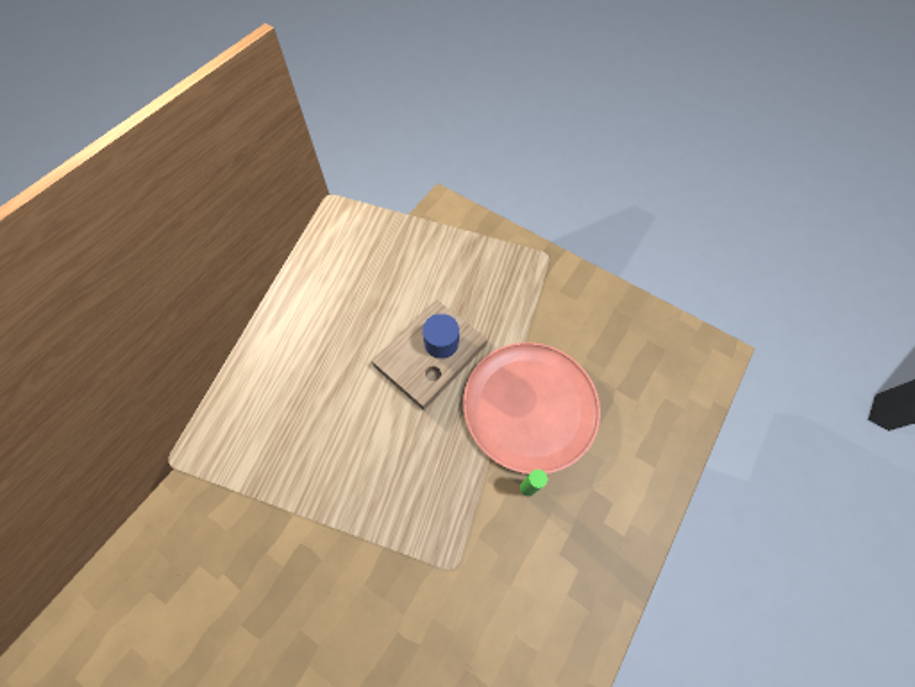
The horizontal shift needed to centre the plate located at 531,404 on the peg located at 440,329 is 0.148 m.
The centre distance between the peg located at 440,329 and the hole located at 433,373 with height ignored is 0.047 m.
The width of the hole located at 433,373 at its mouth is 0.022 m.
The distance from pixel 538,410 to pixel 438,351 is 0.157 m.
